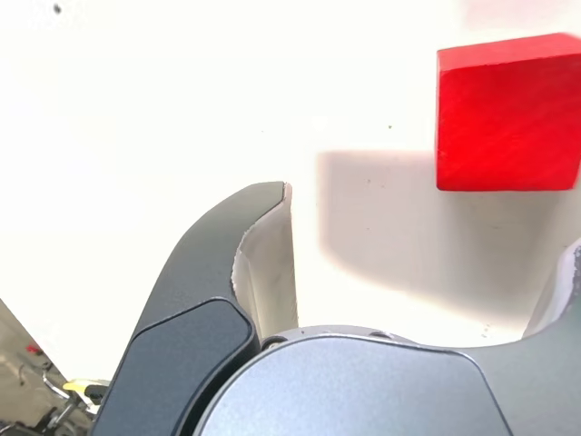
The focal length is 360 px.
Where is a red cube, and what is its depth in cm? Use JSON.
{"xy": [509, 94], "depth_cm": 10.1}
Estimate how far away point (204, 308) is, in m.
0.072
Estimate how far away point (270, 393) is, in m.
0.054
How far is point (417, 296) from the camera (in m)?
0.199
